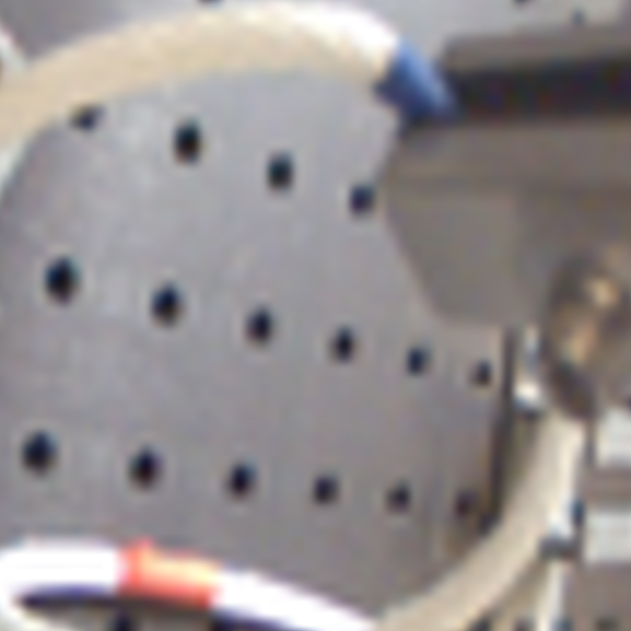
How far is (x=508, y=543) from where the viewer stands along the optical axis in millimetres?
151

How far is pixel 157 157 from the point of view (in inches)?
9.31

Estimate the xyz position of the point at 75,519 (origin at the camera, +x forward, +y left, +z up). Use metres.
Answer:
(0.230, 0.045, -0.030)

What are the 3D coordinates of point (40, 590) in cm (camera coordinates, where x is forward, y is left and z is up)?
(22.6, 5.1, -3.9)

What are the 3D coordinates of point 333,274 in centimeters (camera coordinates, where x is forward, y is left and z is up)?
(27.0, -0.4, 0.7)

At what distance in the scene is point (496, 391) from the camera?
313 millimetres

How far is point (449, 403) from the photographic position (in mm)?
301

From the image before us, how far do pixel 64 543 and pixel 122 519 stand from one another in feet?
0.044

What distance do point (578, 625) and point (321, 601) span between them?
106 mm

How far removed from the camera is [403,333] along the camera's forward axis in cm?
28.7

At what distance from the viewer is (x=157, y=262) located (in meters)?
0.238

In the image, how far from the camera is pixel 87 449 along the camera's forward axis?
231 mm

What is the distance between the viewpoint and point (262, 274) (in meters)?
0.257

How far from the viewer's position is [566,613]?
344mm
